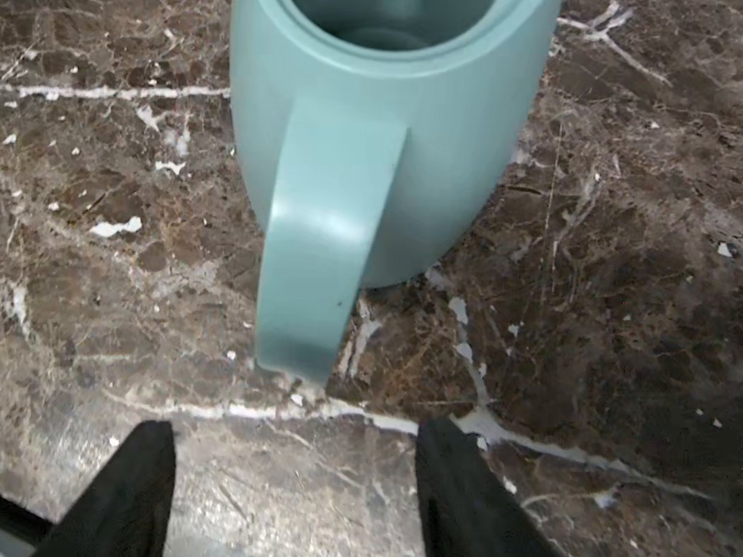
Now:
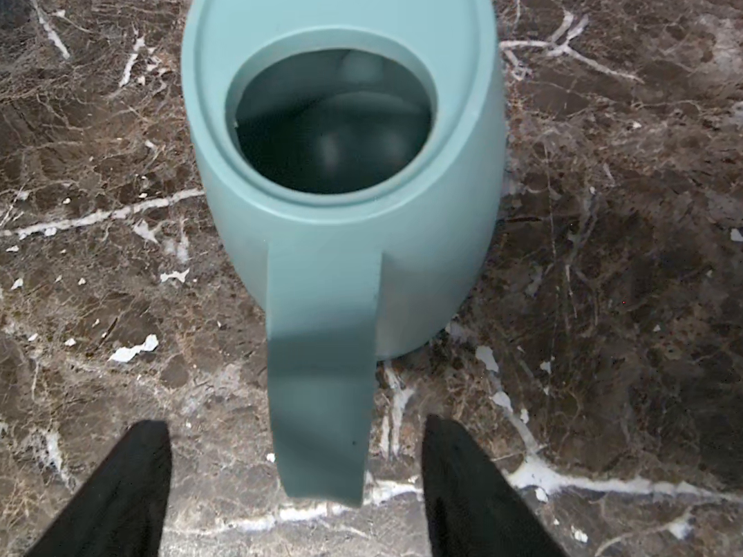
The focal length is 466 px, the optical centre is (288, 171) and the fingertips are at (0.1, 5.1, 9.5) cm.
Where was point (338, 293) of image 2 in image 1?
[356, 156]
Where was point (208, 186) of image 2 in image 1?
[241, 31]
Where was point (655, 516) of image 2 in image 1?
[583, 484]
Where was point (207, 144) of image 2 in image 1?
out of view
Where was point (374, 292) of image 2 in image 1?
[392, 167]
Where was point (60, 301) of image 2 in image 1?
[50, 165]
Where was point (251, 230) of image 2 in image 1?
[278, 77]
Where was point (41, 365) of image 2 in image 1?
[21, 221]
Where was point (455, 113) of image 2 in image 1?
out of view
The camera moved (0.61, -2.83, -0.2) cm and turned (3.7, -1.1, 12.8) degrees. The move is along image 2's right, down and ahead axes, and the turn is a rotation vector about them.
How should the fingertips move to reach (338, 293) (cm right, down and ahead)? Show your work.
Same point in image 1: (356, 156)
Lens distortion: small, but non-square pixels can throw off triangulation
Depth by eye ≈ 11.3 cm
Right of the camera ≈ 1.2 cm
Down from the camera ≈ 2.8 cm
Offset = (right, down, depth) − fingertips = (1.2, 2.8, 11.3) − (0.1, 5.1, 9.5) = (1.1, -2.3, 1.8) cm
Between the fingers? no
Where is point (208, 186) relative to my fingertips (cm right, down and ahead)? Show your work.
Same point in image 1: (241, 31)
Lens distortion: small, but non-square pixels can throw off triangulation
Depth by eye ≈ 12.6 cm
Right of the camera = (x − centre x) × depth / focal length = (208 − 288) × 12.6 / 466 = -2.2 cm
Down from the camera = (y − centre y) × depth / focal length = (186 − 171) × 12.6 / 466 = 0.4 cm
Offset = (right, down, depth) − fingertips = (-2.2, 0.4, 12.6) − (0.1, 5.1, 9.5) = (-2.3, -4.7, 3.1) cm
Between the fingers? no
